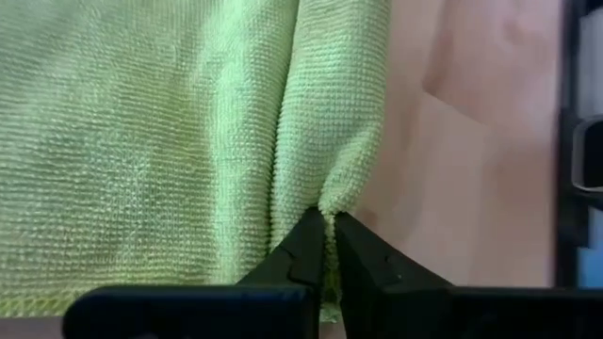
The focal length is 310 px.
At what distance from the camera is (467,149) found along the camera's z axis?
135 mm

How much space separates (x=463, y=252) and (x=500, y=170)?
0.05m

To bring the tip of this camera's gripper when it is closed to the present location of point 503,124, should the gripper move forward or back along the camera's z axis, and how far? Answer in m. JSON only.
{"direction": "forward", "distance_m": 0.037}

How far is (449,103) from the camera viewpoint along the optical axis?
137 millimetres

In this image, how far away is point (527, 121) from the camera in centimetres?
15.3

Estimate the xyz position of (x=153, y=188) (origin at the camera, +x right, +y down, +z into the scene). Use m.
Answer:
(-0.043, 0.005, 0.086)

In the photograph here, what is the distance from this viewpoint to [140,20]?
0.314 feet

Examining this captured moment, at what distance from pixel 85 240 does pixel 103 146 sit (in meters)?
0.03

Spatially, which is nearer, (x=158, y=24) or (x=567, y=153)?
(x=158, y=24)

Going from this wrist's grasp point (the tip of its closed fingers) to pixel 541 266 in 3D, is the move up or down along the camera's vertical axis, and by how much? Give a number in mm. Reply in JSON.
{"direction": "down", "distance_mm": 24}

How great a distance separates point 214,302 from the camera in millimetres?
34

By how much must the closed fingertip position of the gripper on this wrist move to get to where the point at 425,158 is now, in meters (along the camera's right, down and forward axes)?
(0.040, -0.025, 0.016)

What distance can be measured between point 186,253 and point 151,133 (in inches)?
1.44

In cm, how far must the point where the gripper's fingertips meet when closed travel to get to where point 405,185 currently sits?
3.5

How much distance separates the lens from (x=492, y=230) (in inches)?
5.16

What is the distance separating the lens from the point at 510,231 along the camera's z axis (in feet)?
0.44

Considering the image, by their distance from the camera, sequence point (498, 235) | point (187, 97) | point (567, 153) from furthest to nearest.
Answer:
1. point (567, 153)
2. point (498, 235)
3. point (187, 97)

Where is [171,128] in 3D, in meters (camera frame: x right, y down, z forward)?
(-0.040, -0.013, 0.092)

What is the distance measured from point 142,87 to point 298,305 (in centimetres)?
8.5

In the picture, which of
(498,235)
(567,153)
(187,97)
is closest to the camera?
(187,97)

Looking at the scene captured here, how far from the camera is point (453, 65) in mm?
143

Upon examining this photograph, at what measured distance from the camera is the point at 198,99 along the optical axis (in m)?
0.10

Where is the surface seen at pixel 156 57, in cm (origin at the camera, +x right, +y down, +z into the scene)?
(-4.6, -3.6, 9.5)

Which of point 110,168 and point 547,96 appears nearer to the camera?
point 110,168

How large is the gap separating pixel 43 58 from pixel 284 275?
88 millimetres

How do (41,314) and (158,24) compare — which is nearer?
(41,314)

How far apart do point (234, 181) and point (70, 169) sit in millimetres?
43
